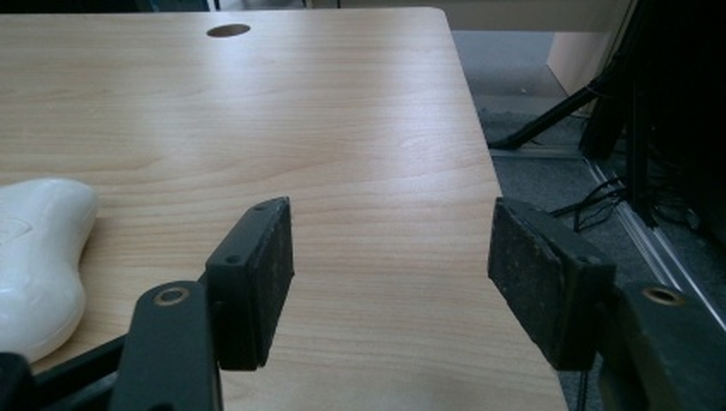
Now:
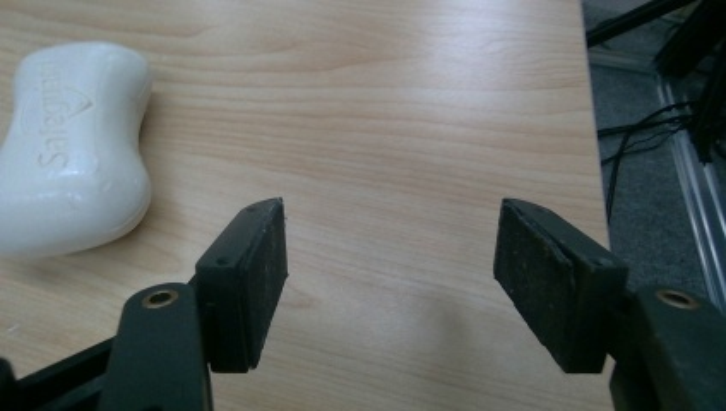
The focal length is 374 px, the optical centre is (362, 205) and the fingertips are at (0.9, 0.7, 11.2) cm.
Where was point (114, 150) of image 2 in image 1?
[48, 267]
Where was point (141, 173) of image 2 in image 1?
[74, 286]
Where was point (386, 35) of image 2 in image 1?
[314, 146]
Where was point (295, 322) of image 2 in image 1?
out of view
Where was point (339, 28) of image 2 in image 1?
[273, 145]
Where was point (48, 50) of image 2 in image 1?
[1, 189]
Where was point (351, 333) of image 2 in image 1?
out of view
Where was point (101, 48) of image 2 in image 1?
[50, 182]
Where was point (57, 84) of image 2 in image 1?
[1, 216]
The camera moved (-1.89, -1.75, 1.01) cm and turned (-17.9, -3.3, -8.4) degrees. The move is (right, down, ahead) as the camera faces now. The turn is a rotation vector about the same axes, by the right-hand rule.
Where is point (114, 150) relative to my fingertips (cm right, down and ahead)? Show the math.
Same point in image 1: (48, 267)
Lens distortion: small
Corrected for the turn = (48, 267) rotated by (17.9, 3.3, 8.4) degrees = (81, 106)
Parallax in y = 106 − 150 = -44 px
Pixels from centre = 106 − 205 = -99 px
Depth = (focal length × move down − pixels from centre × move ahead) / parallax = (374 × (-1.75) − (-99) × 1.01) / (-44) = (-654.5 − (-99.99)) / (-44) = -554.51 / (-44) = 12.6 cm
Right of the camera = (x − centre x) × depth / focal length = (114 − 362) × 12.6 / 374 = -8.4 cm
Down from the camera = (y − centre y) × depth / focal length = (150 − 205) × 12.6 / 374 = -1.9 cm
From the fingertips = (right, down, depth) − fingertips = (-8.4, -1.9, 12.6) − (0.9, 0.7, 11.2) = (-9.3, -2.6, 1.4) cm
Between the fingers? no
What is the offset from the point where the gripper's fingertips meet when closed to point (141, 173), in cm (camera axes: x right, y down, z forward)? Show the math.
Same point in image 1: (74, 286)
Lens distortion: small
Corrected for the turn = (74, 286) rotated by (17.9, 3.3, 8.4) degrees = (107, 128)
Parallax in y = 128 − 173 = -45 px
Pixels from centre = 128 − 205 = -77 px
Depth = (focal length × move down − pixels from centre × move ahead) / parallax = (374 × (-1.75) − (-77) × 1.01) / (-45) = (-654.5 − (-77.77)) / (-45) = -576.73 / (-45) = 12.8 cm
Right of the camera = (x − centre x) × depth / focal length = (141 − 362) × 12.8 / 374 = -7.6 cm
Down from the camera = (y − centre y) × depth / focal length = (173 − 205) × 12.8 / 374 = -1.1 cm
From the fingertips = (right, down, depth) − fingertips = (-7.6, -1.1, 12.8) − (0.9, 0.7, 11.2) = (-8.5, -1.8, 1.6) cm
Between the fingers? no
